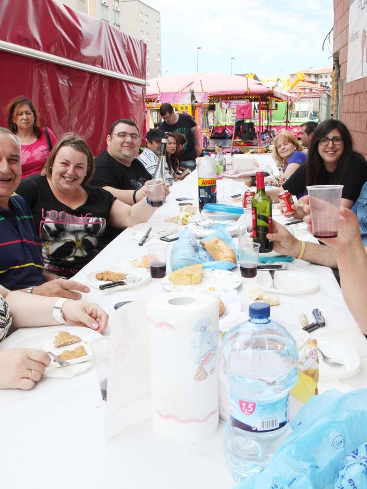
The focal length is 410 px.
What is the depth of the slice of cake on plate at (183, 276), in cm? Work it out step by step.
Endpoints: (168, 275), (202, 274)
Physical span ~ 16.2 cm
Span in the image = sqrt((202 - 168)**2 + (275 - 274)**2) = 34 px
Depth = focal length * physical span / span in the image = 410 * 16.2 / 34 = 195.4 cm
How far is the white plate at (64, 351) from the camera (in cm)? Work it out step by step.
Endpoints: (11, 347), (91, 347)
Physical span ~ 28.1 cm
Span in the image = 91 - 11 = 80 px
Depth = focal length * physical span / span in the image = 410 * 28.1 / 80 = 144.0 cm
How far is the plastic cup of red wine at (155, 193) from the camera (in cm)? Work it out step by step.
Endpoints: (155, 179), (155, 207)
Physical span ~ 20.0 cm
Span in the image = 207 - 179 = 28 px
Depth = focal length * physical span / span in the image = 410 * 20.0 / 28 = 292.9 cm
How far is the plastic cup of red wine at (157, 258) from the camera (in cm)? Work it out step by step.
Endpoints: (157, 243), (157, 278)
Physical span ~ 18.0 cm
Span in the image = 278 - 243 = 35 px
Depth = focal length * physical span / span in the image = 410 * 18.0 / 35 = 210.9 cm
